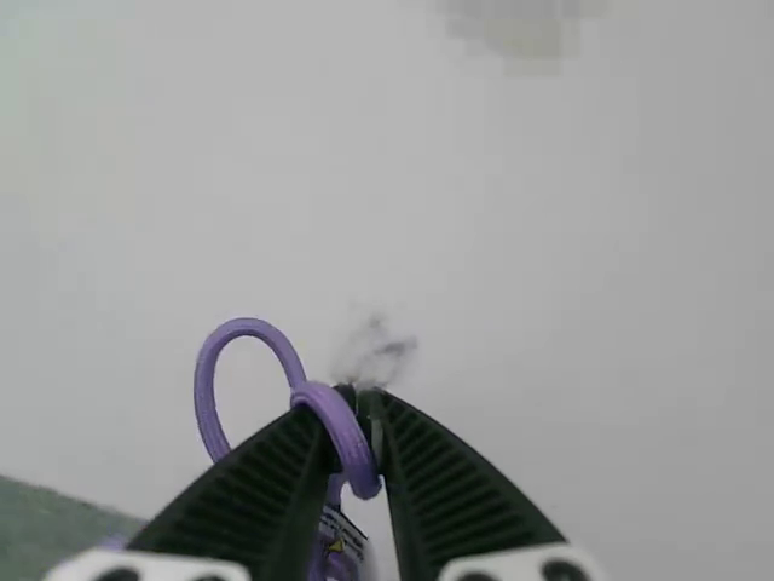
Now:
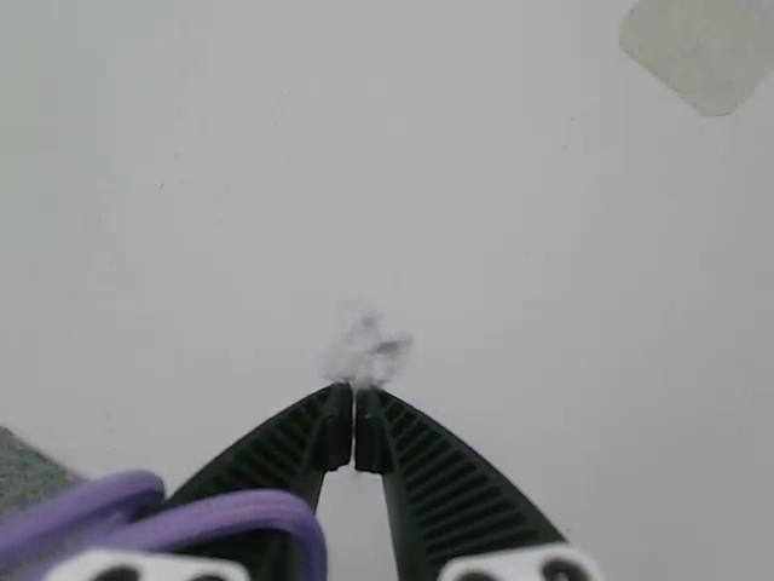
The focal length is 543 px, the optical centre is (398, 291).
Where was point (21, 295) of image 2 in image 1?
[54, 393]
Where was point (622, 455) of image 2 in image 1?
[585, 409]
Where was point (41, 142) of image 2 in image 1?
[33, 269]
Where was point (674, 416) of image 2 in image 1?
[620, 366]
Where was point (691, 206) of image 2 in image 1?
[579, 185]
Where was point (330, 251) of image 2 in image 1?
[287, 298]
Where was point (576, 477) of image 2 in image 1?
[551, 436]
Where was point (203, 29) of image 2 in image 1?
[130, 149]
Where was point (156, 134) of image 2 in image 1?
[119, 241]
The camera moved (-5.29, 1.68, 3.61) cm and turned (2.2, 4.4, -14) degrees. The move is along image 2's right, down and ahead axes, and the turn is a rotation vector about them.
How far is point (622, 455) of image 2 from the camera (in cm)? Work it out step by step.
Match in image 1: (585, 409)
Lens distortion: small
Without the rotation = (585, 409) rotated by (-2.2, -4.4, 14) degrees = (506, 465)
Shift in x = 506 - 622 = -116 px
Pixels from centre = 506 - 398 = 108 px
Depth = (focal length * move right - pixels from centre * move ahead) / shift = (543 * (-5.29) - 108 * 3.61) / (-116) = (-2872.47 - 389.88) / (-116) = -3262.35 / (-116) = 28.1 cm
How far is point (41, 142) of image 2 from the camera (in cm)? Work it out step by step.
Match in image 1: (33, 269)
Lens distortion: small
Without the rotation = (33, 269) rotated by (-2.2, -4.4, 14) degrees = (-14, 192)
Shift in x = -14 - 41 = -55 px
Pixels from centre = -14 - 398 = -412 px
Depth = (focal length * move right - pixels from centre * move ahead) / shift = (543 * (-5.29) - (-412) * 3.61) / (-55) = (-2872.47 - (-1487.32)) / (-55) = -1385.15 / (-55) = 25.2 cm
